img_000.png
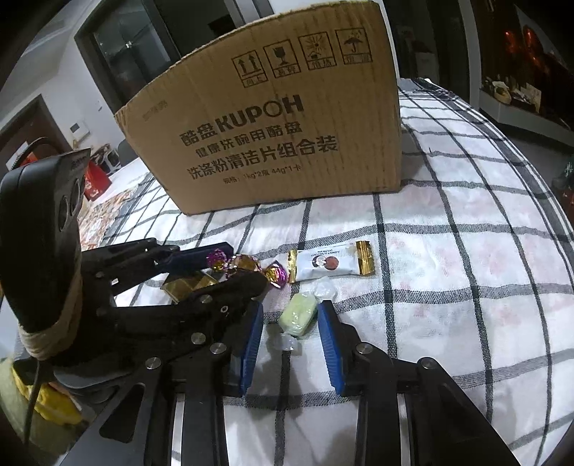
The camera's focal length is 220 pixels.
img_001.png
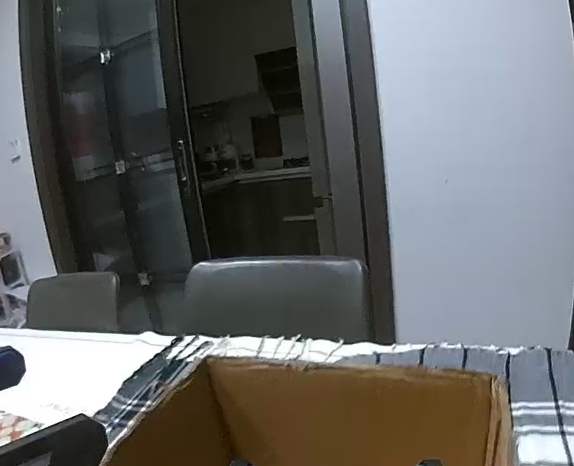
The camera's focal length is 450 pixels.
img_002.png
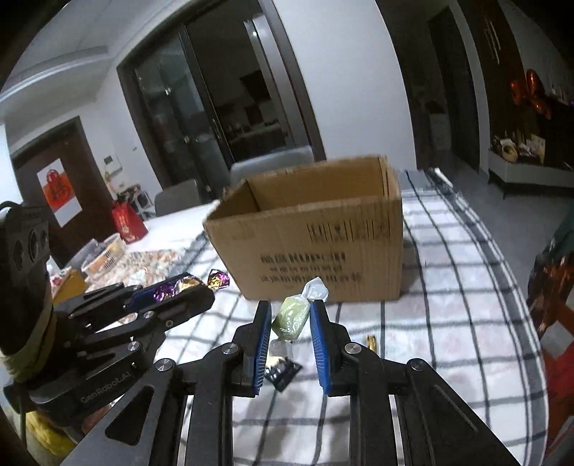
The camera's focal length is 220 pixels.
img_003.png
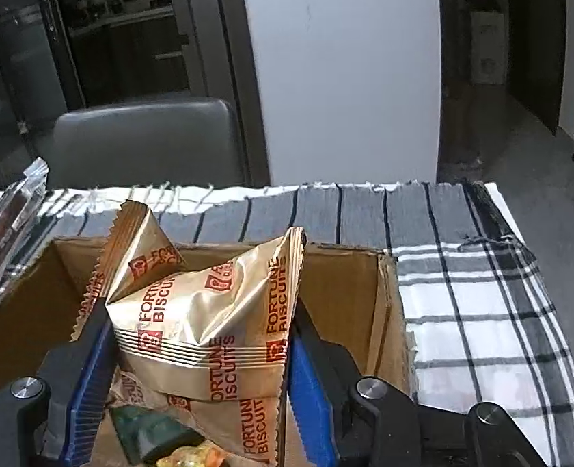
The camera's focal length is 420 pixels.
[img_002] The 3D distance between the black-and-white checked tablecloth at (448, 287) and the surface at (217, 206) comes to 34.2 centimeters.
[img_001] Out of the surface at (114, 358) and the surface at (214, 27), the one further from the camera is the surface at (214, 27).
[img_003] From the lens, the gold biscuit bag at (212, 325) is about 10.2 centimeters away.
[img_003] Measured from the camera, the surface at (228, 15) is 115.3 centimeters away.
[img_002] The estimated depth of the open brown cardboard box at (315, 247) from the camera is 23.4 centimeters.
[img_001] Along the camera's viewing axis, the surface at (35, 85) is 182.5 centimeters out.
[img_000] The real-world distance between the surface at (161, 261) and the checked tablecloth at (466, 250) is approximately 21.5 centimeters.
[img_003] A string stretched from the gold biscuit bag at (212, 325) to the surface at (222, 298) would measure 0.7 centimeters.
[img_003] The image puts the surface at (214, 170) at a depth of 64.3 centimeters.
